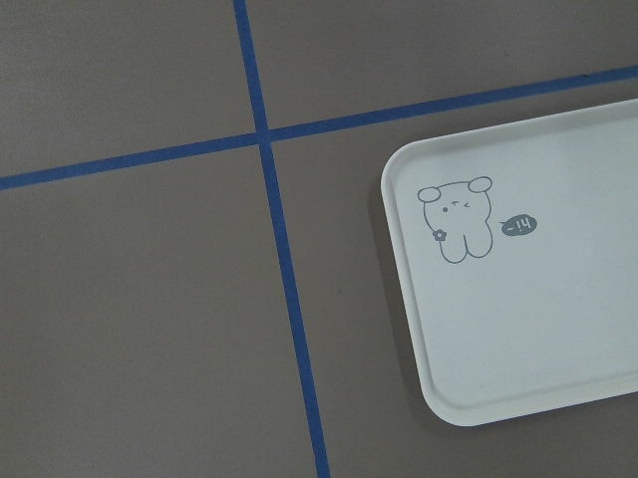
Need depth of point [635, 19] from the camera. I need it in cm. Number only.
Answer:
37.8
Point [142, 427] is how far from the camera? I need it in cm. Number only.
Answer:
36.0
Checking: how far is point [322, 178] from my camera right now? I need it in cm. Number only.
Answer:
37.0
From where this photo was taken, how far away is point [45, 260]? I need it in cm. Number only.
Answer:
36.4
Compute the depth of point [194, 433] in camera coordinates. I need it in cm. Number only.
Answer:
36.0
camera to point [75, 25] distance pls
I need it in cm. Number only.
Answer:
37.2
